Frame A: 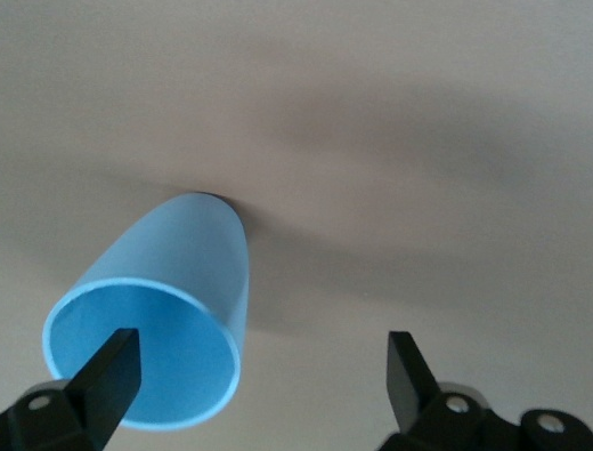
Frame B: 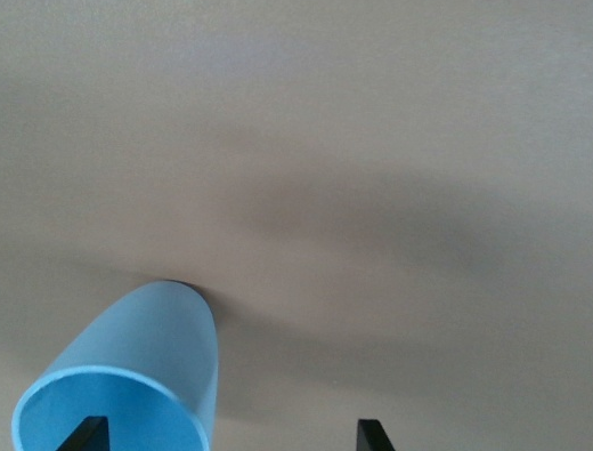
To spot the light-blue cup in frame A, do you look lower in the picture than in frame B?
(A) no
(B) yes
A

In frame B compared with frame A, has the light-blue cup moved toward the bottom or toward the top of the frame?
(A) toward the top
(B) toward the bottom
B

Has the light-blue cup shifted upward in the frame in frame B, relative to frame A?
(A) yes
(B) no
B

